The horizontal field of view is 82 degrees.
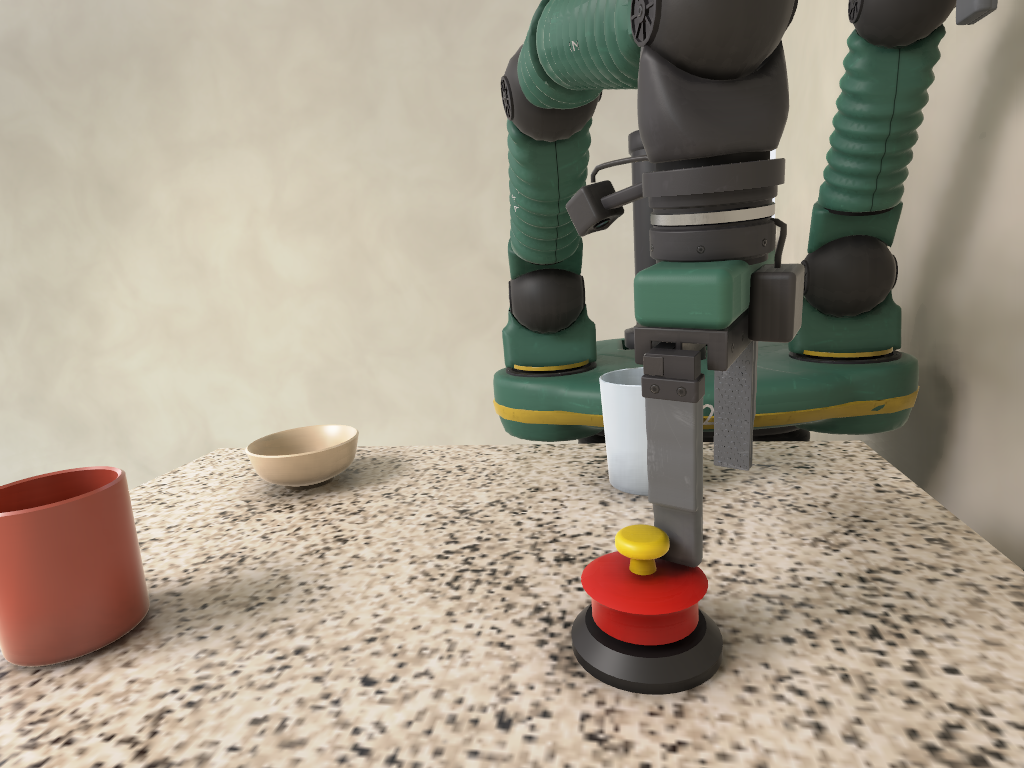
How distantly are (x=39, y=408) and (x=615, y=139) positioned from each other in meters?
3.556

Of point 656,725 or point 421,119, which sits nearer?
point 656,725

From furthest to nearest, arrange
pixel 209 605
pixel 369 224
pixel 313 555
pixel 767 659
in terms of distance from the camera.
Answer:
pixel 369 224, pixel 313 555, pixel 209 605, pixel 767 659

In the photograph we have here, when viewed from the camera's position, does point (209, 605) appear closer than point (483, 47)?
Yes

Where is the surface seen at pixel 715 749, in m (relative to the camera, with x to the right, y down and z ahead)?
(0.086, 0.155, 0.250)

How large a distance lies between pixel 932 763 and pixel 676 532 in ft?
0.436

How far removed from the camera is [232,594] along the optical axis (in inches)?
15.97

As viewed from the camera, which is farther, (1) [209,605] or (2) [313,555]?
(2) [313,555]

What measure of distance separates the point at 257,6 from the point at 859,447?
3.189 metres

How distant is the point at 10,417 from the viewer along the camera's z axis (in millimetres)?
3524

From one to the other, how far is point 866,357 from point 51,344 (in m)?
4.028

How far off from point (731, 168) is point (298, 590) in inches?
14.55

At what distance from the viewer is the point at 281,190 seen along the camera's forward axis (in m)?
2.897

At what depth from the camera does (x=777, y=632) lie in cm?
32.3

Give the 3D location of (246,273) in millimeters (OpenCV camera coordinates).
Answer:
(-1360, -566, 3026)

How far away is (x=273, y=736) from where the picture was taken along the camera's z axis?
0.276m

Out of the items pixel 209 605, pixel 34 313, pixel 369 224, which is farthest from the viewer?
pixel 34 313

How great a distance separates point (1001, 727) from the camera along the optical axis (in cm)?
25.0

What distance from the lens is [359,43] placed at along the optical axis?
2678 millimetres

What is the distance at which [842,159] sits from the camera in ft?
2.212

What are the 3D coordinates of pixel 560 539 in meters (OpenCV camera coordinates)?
(0.037, 0.118, 0.450)

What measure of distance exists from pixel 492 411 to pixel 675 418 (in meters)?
2.645

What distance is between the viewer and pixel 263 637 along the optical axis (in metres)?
0.354
